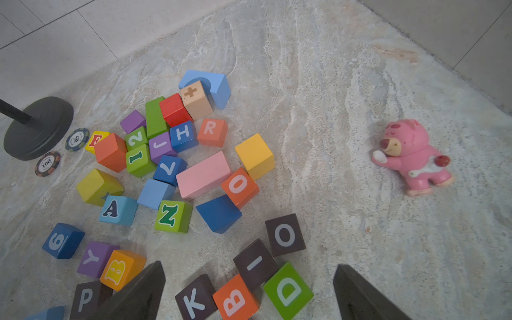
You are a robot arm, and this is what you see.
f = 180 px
Tell me whether the cube seen at (x=288, y=292) is above or below the gripper axis in the wrist view, and how far.
Nudge it 62 millimetres down.
Would moving the gripper 50 millimetres in its pointing direction leave it still before the dark block seen at (x=283, y=228)? Answer yes or no.
yes
Work out how far the gripper fingertips are from the plain pink block seen at (x=205, y=176).
roughly 125 millimetres
